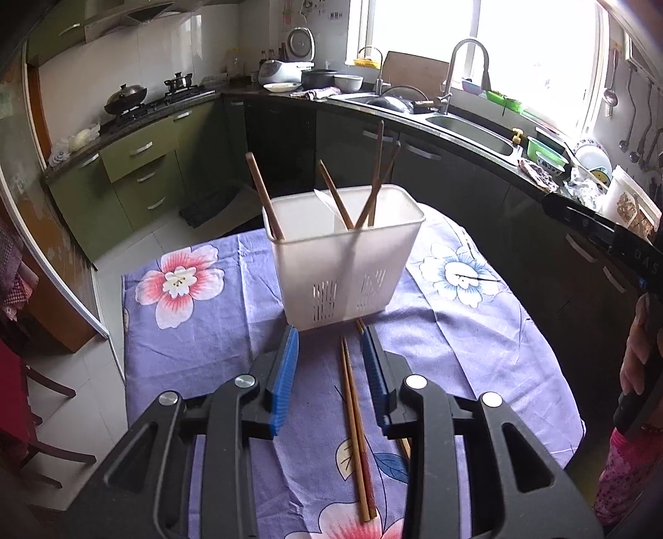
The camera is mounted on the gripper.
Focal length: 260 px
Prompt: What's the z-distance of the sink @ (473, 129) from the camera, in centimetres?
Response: 88.8 centimetres.

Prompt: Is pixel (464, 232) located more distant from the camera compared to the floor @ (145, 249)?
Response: No.

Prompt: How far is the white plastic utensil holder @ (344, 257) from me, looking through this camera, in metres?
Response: 0.229 metres.

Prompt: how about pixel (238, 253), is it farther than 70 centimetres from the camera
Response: No.

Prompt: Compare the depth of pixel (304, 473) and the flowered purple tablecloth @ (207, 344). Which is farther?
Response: The flowered purple tablecloth @ (207, 344).

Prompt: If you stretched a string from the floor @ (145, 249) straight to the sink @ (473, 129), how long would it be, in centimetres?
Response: 203.4 centimetres.

